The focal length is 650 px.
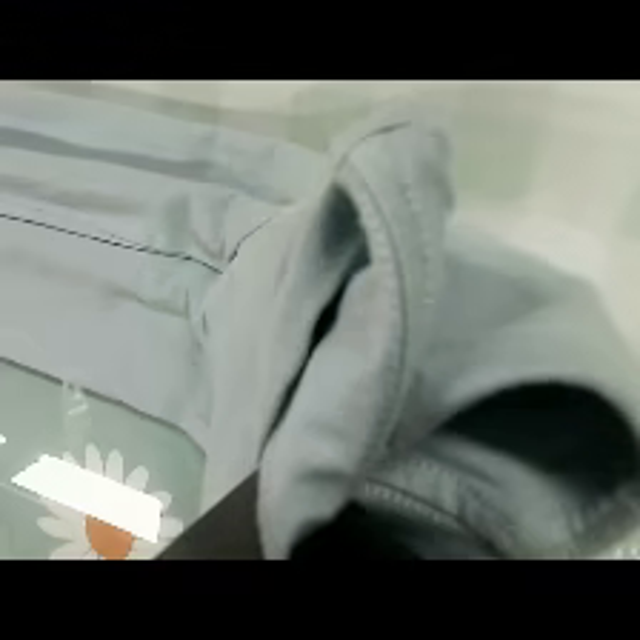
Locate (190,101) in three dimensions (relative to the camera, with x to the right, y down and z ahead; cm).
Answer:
(-4.7, -13.6, 34.8)

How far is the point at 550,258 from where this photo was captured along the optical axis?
291 millimetres

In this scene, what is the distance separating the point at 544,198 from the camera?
0.287 m

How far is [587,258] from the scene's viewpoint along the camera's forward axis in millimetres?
285

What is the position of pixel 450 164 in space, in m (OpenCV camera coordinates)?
(0.078, -0.088, 0.299)

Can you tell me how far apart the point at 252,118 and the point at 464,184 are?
113 mm

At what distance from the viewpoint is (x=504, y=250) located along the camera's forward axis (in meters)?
0.296

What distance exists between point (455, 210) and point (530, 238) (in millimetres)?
35

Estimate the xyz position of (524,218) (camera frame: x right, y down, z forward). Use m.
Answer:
(0.109, -0.061, 0.292)

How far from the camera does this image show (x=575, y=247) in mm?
286

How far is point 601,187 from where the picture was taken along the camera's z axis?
0.909 feet

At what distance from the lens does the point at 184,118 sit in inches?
13.85

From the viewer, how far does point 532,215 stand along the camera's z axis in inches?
11.42

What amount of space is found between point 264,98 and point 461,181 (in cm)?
10.8

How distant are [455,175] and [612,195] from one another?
0.065 meters

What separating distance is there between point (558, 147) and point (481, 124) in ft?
0.112

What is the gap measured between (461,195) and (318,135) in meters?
0.076

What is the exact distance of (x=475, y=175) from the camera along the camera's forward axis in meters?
0.296
